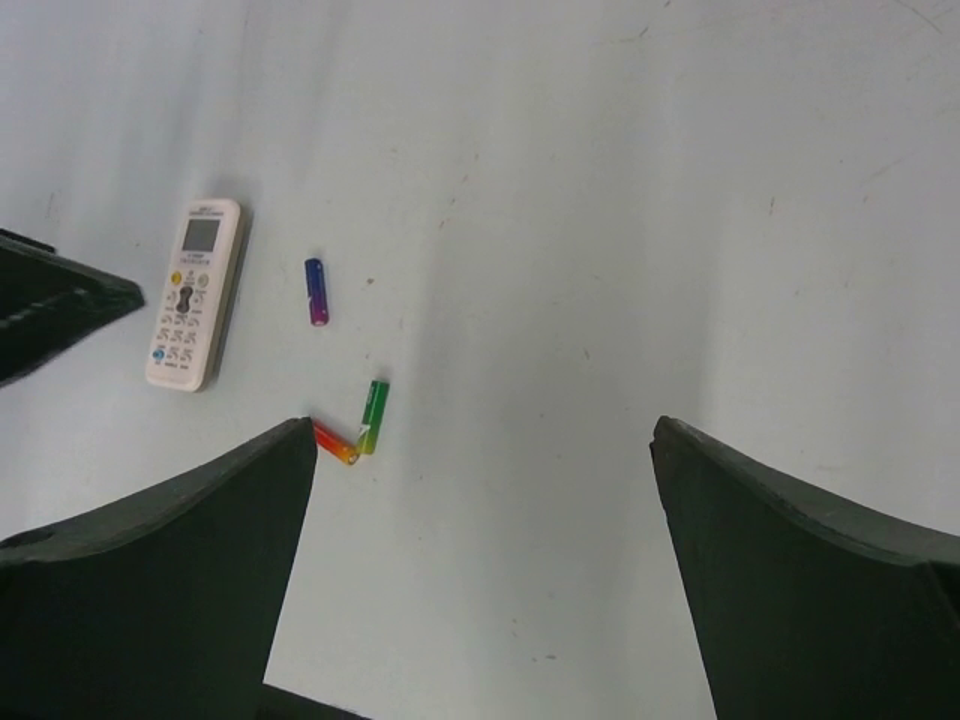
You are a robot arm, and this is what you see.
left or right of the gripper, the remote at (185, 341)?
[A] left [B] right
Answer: A
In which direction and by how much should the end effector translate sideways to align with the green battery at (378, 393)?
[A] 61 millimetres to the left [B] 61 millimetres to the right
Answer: A
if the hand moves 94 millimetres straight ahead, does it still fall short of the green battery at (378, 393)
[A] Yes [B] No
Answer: A
